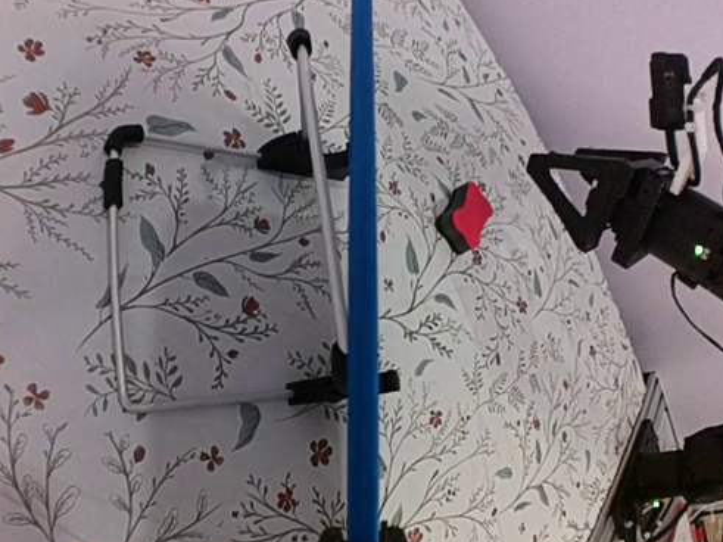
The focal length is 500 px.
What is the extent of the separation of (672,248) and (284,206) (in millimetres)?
256

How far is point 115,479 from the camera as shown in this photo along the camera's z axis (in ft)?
0.653

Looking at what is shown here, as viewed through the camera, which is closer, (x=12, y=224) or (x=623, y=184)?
(x=12, y=224)

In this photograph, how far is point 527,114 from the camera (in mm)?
661

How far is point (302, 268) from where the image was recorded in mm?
313

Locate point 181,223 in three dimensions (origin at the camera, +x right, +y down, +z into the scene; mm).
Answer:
(-100, -27, 267)

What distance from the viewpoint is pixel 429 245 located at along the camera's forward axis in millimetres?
407

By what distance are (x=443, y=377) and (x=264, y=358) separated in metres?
0.152

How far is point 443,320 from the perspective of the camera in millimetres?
388

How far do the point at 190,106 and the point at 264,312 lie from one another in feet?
0.456

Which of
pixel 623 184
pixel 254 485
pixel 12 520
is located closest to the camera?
pixel 12 520

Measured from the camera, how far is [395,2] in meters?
0.522

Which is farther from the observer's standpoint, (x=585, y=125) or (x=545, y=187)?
(x=585, y=125)

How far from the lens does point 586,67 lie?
63.3 centimetres

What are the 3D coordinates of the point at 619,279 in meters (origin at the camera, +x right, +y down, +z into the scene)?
(0.397, 0.010, 0.706)

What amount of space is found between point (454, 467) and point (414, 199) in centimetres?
21.6

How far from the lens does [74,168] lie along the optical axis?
0.232m
